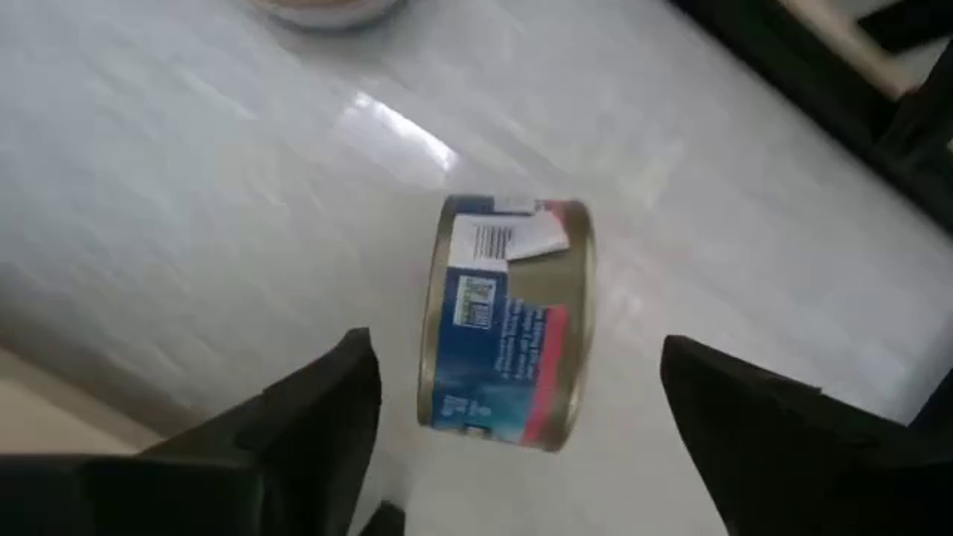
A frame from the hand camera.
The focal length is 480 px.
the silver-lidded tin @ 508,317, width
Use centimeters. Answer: 4.0 centimeters
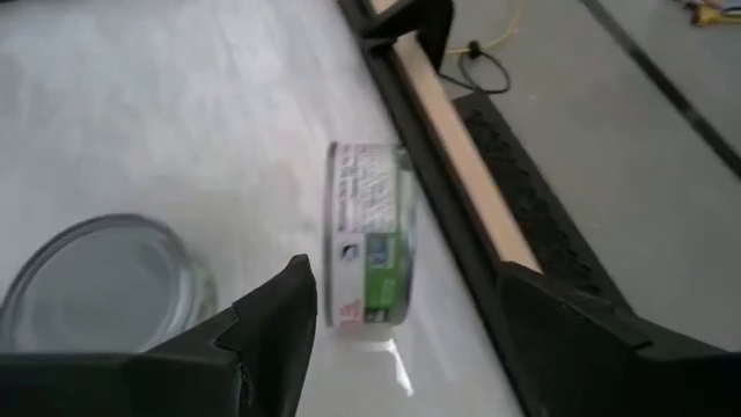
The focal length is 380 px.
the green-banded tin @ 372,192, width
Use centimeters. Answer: 3.0 centimeters
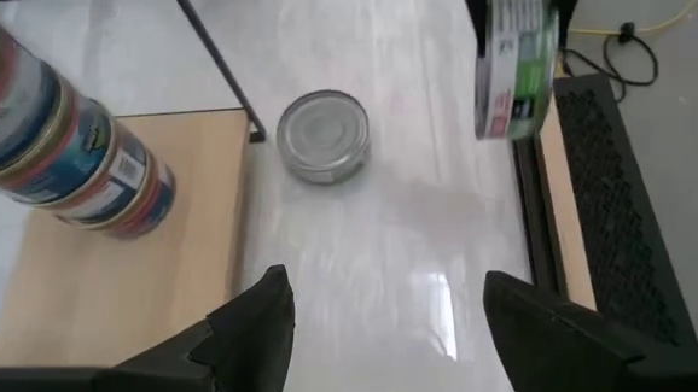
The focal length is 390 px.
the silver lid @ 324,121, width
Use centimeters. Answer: 8.6 centimeters
